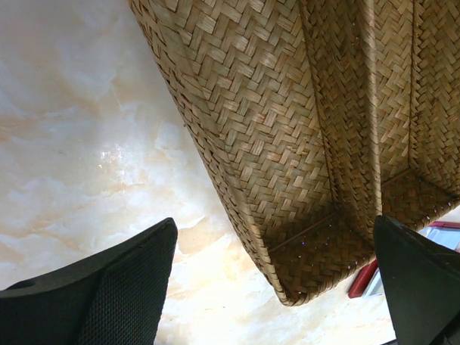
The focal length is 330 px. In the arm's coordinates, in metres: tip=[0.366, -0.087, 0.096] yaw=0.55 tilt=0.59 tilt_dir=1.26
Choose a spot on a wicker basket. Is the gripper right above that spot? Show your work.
Wicker basket: pixel (359, 104)
Where the gripper would land: (220, 159)
Error right in the image ~ 0.062 m
Error up in the image ~ 0.042 m
Image right, in the arm's axes = (cos(yaw), sin(yaw)) = (cos(0.55), sin(0.55)) = (0.853, 0.523)
Image up, in the arm's axes = (-sin(yaw), cos(yaw)) = (-0.523, 0.853)
Move = error right * image right + error up * image up = 0.062 * (0.853, 0.523) + 0.042 * (-0.523, 0.853) = (0.031, 0.068) m
Goal = tip + move = (0.366, -0.087) + (0.031, 0.068) = (0.397, -0.019) m
Length of the move = sqrt(0.031**2 + 0.068**2) = 0.075 m
Lined up (within 0.02 m)? 0.075 >= 0.02, so no
